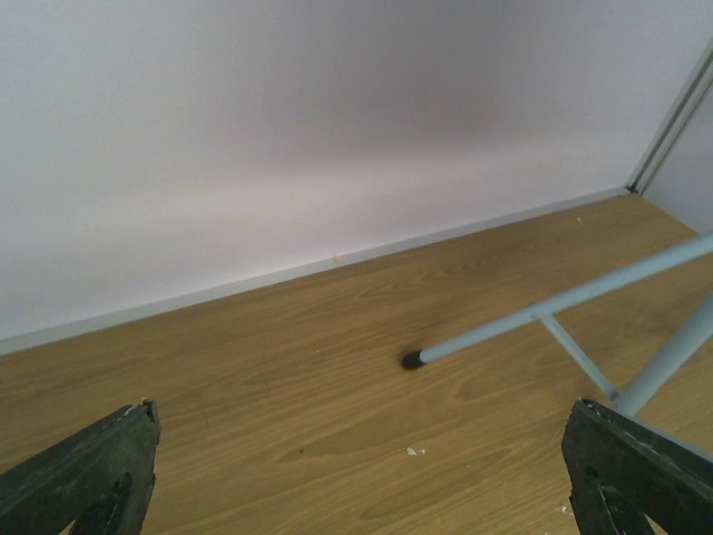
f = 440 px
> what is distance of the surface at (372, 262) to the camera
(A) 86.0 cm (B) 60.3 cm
B
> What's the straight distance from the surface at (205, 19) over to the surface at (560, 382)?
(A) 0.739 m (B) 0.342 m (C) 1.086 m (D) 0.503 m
D
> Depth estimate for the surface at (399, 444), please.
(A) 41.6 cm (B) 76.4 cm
A
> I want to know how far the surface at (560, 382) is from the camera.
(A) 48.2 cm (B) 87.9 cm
A
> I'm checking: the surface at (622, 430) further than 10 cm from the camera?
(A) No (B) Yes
A
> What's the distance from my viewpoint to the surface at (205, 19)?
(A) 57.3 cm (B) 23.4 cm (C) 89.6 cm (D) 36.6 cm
D
